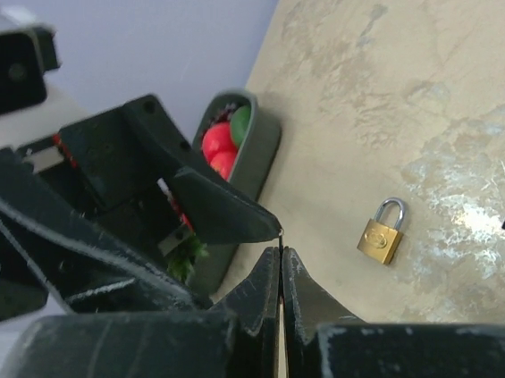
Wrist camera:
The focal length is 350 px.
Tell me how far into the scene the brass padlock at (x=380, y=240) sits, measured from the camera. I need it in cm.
30.9
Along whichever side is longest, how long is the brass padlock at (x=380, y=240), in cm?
5.8
